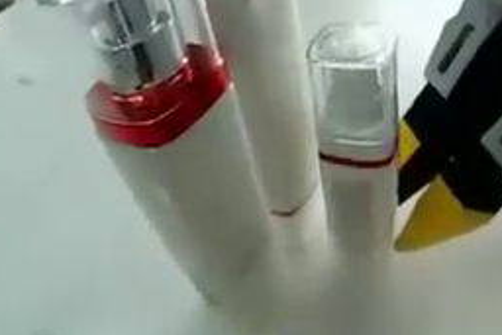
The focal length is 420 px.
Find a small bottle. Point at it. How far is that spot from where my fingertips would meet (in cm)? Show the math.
Where the fingertips would meet: at (287, 330), depth ≈ 12.4 cm
Small bottle: at (353, 155), depth ≈ 14.4 cm
Forward = object depth - fingertip depth = 14.4 - 12.4 = 2.0 cm
Right of the fingertips ≈ 2.3 cm
Down from the fingertips ≈ -5.6 cm
Straight-line distance = sqrt(forward^2 + right^2 + down^2) = sqrt(2.0^2 + 2.3^2 + (-5.6)^2) = 6.4 cm
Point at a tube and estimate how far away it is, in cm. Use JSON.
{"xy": [250, 24], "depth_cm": 13.0}
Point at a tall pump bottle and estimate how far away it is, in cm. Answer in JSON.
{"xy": [167, 122], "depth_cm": 10.8}
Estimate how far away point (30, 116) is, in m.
0.372
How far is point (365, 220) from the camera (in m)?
0.173
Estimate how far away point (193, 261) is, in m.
0.155
